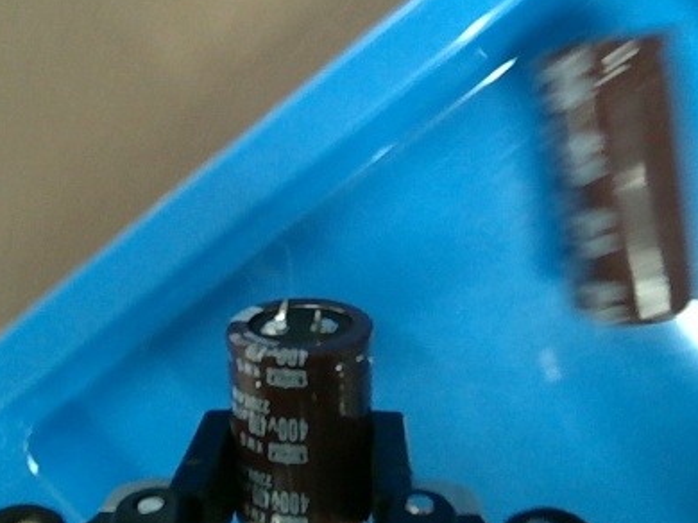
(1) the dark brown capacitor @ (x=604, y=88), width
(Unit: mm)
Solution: It's about 23 millimetres across.
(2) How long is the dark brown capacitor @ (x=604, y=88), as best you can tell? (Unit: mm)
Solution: It's 59 millimetres long.
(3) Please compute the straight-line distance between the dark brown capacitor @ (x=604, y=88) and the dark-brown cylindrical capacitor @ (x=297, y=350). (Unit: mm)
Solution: 80 millimetres or so.
